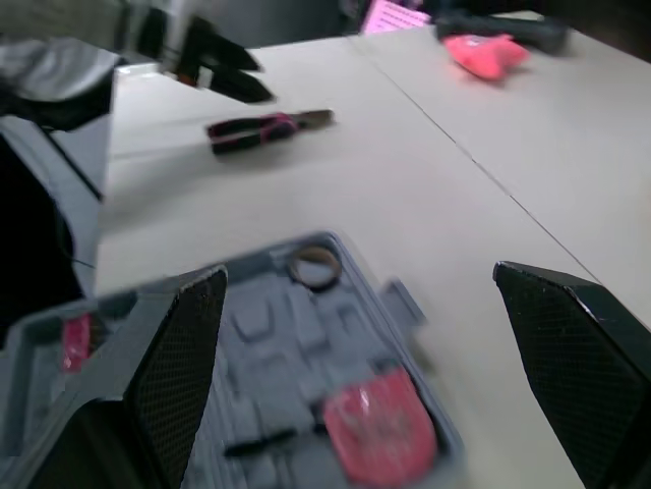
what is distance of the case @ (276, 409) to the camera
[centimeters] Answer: about 24.5 cm
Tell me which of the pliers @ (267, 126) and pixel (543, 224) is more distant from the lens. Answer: the pliers @ (267, 126)
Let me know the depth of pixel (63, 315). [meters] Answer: about 0.287 m
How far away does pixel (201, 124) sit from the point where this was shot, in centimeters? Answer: about 49.5 cm
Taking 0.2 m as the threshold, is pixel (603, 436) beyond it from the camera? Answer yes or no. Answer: no
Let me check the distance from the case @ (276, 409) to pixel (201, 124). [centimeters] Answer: about 37.5 cm
